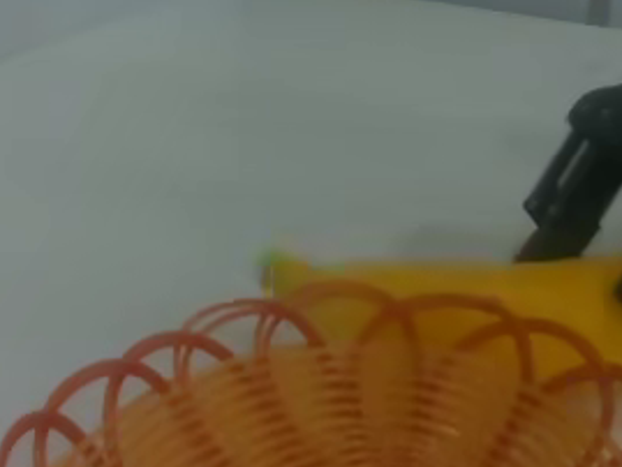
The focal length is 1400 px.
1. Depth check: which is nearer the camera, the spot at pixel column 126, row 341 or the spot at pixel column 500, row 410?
the spot at pixel column 500, row 410
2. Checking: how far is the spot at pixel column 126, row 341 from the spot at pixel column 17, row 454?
7.9 cm
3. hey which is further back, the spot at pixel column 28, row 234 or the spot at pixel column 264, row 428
the spot at pixel column 28, row 234
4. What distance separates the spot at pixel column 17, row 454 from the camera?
38.4 cm
